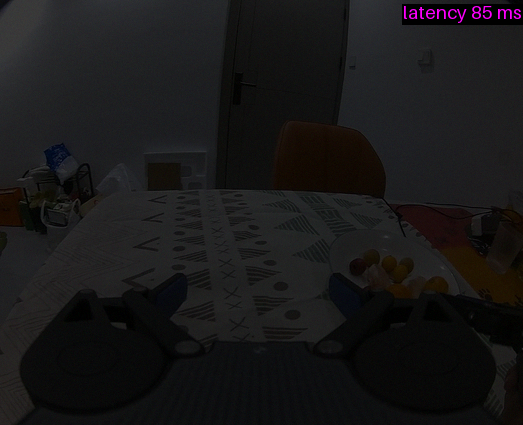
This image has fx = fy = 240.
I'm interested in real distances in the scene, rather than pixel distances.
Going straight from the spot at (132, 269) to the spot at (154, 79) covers 154.6 cm.
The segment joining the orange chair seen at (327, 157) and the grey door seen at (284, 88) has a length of 96.2 cm.
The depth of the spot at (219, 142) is 162.7 cm.
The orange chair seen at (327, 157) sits 85.3 cm from the camera.
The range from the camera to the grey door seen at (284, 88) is 152.8 cm.
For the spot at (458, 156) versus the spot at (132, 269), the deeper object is the spot at (458, 156).
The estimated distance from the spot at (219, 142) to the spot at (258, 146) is 27.8 cm.
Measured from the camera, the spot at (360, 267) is 31.1 cm away.
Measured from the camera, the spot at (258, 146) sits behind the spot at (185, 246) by 134.1 cm.
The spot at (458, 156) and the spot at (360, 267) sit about 85.9 cm from each other.
